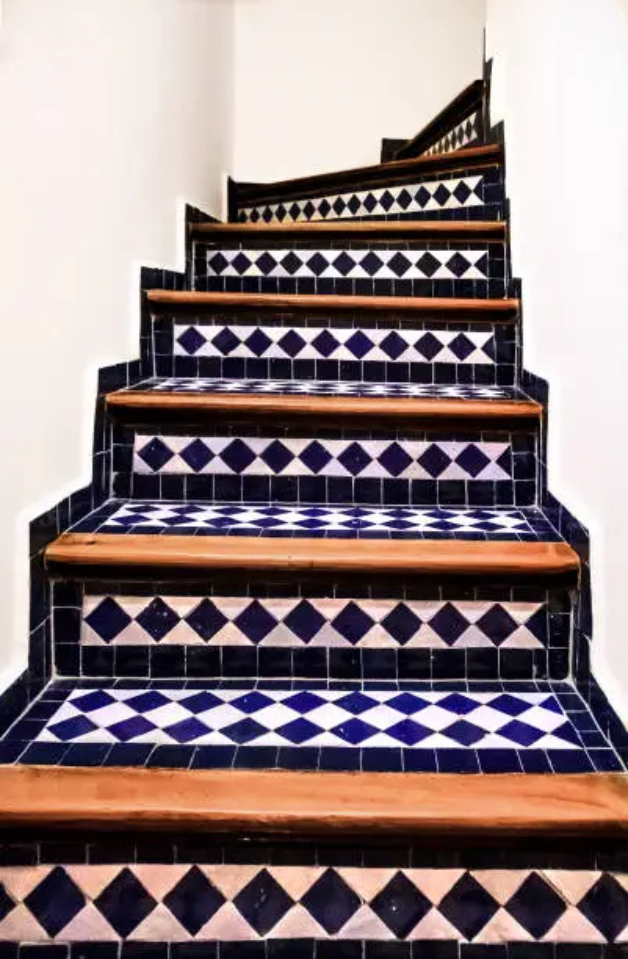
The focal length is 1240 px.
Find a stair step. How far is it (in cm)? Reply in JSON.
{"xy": [314, 538], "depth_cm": 183.4}
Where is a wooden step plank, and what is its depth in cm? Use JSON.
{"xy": [314, 552], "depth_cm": 176.1}
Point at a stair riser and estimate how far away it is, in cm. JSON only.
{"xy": [312, 632], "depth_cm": 176.5}
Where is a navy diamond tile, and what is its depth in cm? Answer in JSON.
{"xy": [263, 903], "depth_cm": 145.1}
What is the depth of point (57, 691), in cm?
171.9
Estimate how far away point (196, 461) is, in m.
2.079
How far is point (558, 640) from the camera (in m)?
1.754
